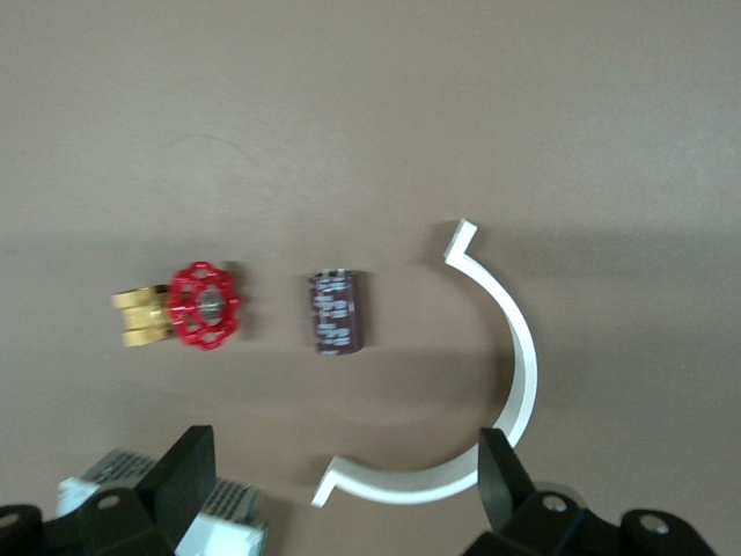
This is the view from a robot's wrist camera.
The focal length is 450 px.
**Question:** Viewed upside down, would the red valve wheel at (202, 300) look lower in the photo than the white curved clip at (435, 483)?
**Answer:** yes

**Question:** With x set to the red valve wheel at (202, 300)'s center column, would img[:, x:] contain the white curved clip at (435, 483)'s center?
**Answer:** yes

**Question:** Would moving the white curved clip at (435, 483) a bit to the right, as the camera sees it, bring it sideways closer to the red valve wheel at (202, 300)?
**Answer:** no

